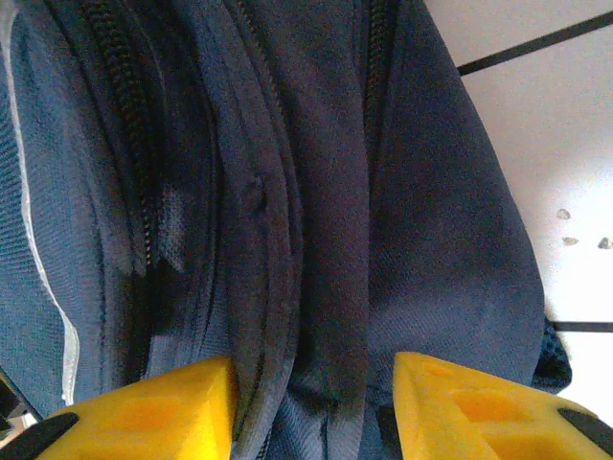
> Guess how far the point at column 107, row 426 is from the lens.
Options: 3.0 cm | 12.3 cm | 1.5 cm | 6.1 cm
6.1 cm
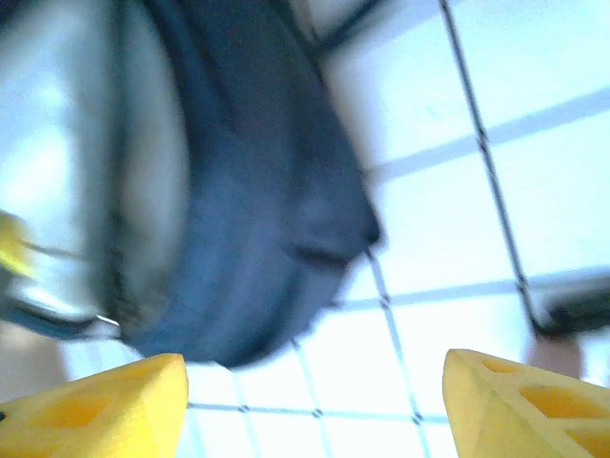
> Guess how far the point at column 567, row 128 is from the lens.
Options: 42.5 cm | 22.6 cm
22.6 cm
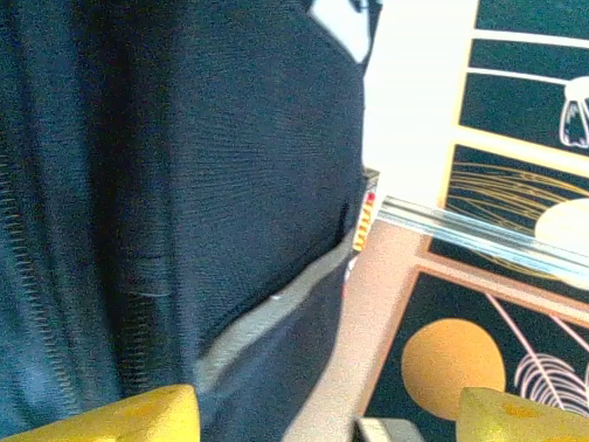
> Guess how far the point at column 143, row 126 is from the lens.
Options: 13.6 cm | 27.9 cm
13.6 cm
